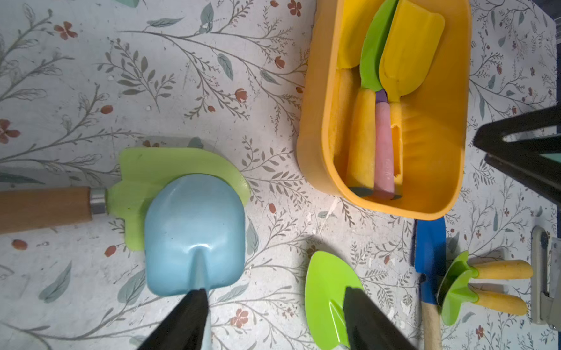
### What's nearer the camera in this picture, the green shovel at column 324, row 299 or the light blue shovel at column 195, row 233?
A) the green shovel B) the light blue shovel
B

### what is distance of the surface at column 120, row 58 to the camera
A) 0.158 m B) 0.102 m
A

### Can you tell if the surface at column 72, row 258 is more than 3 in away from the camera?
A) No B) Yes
B

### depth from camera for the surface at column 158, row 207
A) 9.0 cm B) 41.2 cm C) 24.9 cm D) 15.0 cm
D

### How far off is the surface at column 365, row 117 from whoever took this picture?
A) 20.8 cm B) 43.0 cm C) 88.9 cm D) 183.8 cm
A

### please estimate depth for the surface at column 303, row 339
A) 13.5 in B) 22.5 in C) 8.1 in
C

